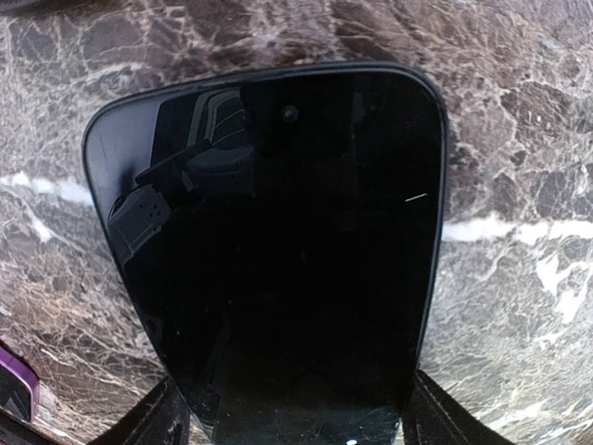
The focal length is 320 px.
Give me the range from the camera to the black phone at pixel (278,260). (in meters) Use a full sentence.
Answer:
In this image, the depth of the black phone at pixel (278,260) is roughly 0.071 meters.
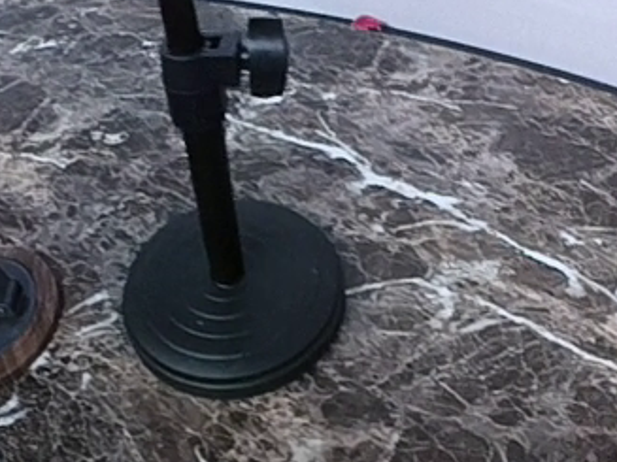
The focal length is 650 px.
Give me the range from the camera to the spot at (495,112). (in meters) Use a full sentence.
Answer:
In this image, the depth of the spot at (495,112) is roughly 0.406 meters.
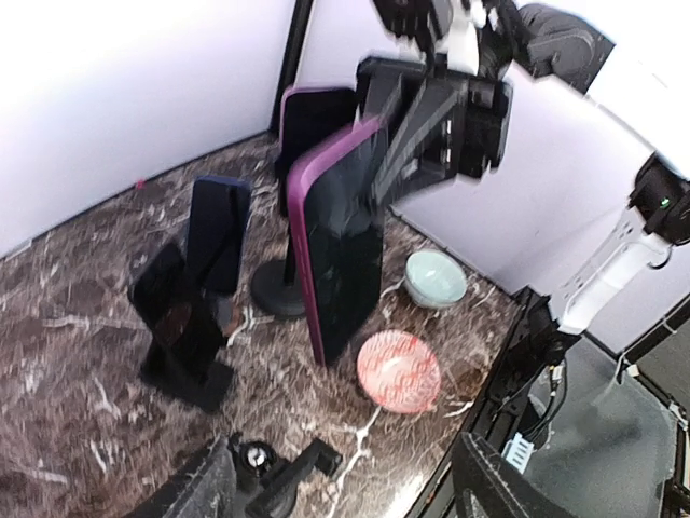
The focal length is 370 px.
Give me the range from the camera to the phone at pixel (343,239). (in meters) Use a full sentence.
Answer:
In this image, the depth of the phone at pixel (343,239) is roughly 0.174 meters.
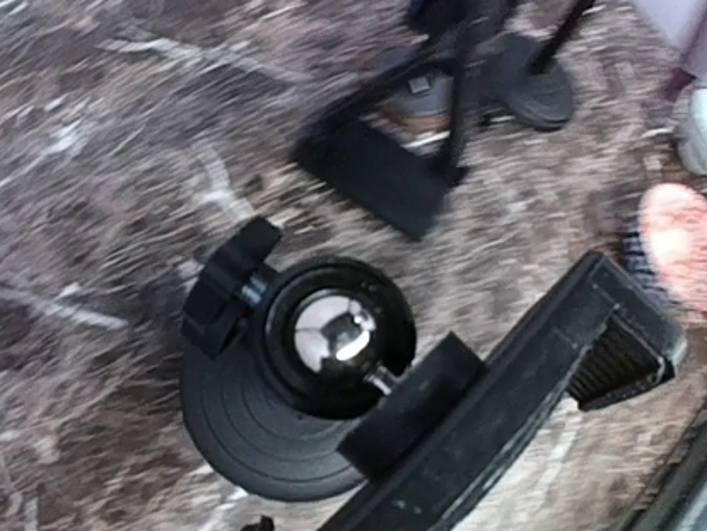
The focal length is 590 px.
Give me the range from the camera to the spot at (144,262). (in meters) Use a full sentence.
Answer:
In this image, the depth of the spot at (144,262) is roughly 0.361 meters.
